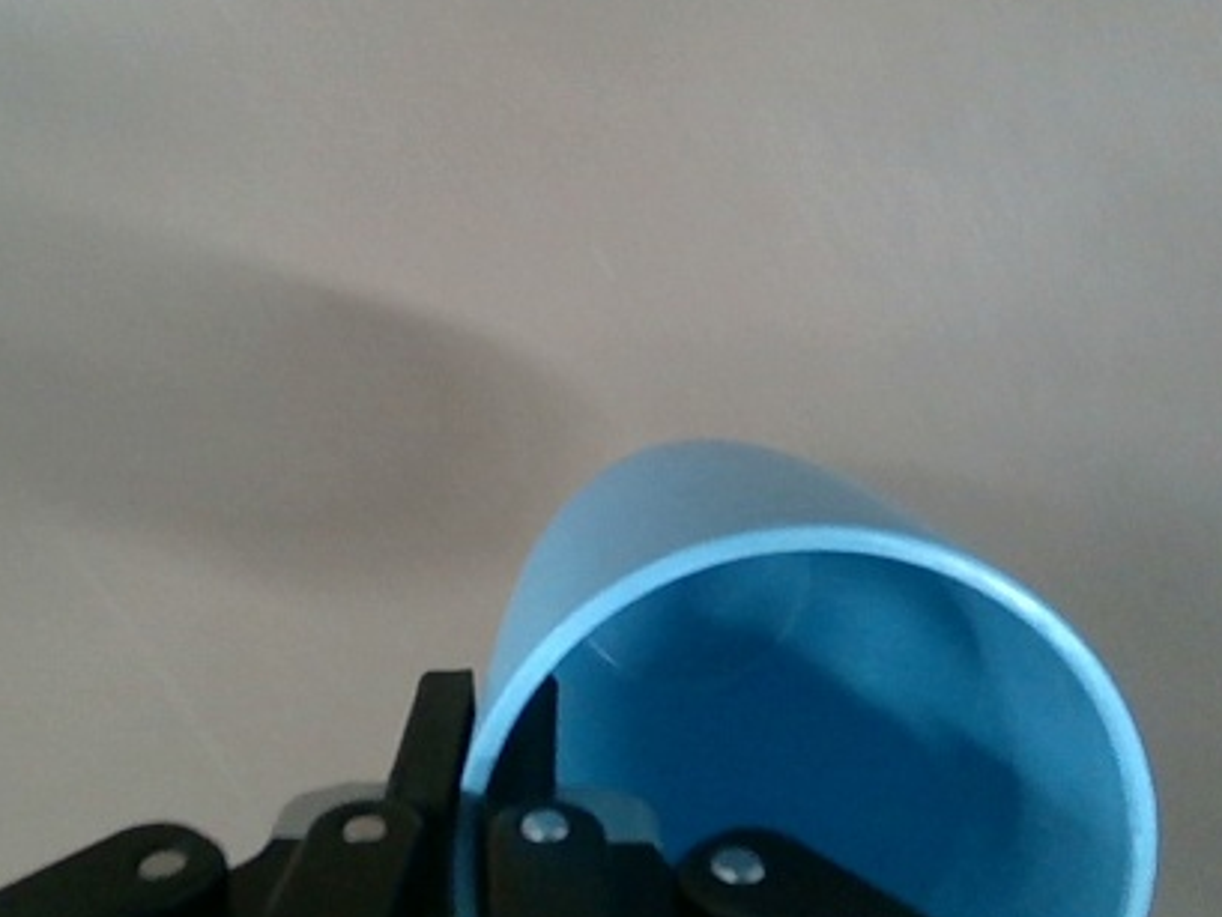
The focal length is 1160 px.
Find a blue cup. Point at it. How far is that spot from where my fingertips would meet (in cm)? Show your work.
Where the fingertips would meet: at (483, 788), depth ≈ 16.4 cm
Blue cup: at (775, 658), depth ≈ 23.3 cm
Forward = object depth - fingertip depth = 23.3 - 16.4 = 6.9 cm
Right of the fingertips ≈ 5.5 cm
Down from the fingertips ≈ 0.0 cm
Total distance = √(forward² + right² + down²) = √(6.9² + 5.5² + 0.0²) = 8.8 cm
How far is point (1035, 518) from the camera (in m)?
0.309
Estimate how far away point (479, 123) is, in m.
0.284
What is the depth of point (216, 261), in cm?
28.7
